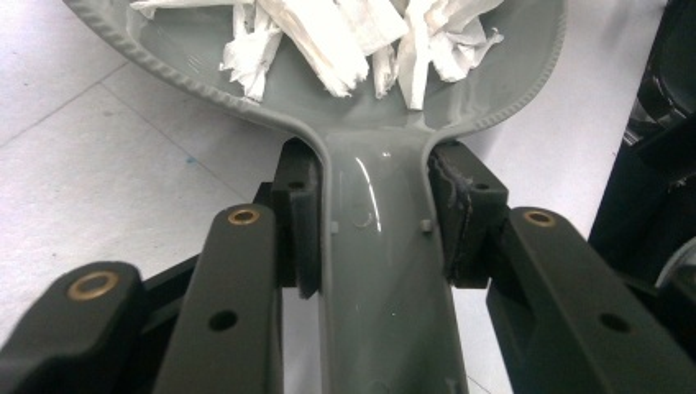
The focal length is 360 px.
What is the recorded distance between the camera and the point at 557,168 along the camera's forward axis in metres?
0.178

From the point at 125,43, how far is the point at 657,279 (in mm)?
375

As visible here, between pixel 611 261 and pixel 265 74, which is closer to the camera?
pixel 265 74

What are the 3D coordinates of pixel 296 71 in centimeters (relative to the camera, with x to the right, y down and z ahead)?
(-1.8, -4.4, 12.5)

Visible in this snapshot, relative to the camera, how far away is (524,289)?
68 mm

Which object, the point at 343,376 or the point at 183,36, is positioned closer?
the point at 343,376

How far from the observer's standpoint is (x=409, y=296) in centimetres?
8.4

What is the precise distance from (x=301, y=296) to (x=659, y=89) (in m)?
0.909

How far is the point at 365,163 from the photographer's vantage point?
99mm

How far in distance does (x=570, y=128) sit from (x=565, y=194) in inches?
1.63

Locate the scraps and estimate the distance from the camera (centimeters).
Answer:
(329, 32), 11.8 centimeters

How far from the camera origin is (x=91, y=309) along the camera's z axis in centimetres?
5.3

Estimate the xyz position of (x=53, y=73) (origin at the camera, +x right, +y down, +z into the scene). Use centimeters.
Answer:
(-10.1, -4.3, 12.1)

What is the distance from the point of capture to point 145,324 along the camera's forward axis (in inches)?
2.49

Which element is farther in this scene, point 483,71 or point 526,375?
point 483,71

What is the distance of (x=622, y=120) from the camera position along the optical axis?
206 mm

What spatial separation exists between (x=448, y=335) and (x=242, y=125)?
0.103 metres

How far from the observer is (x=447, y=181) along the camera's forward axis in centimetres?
9.1
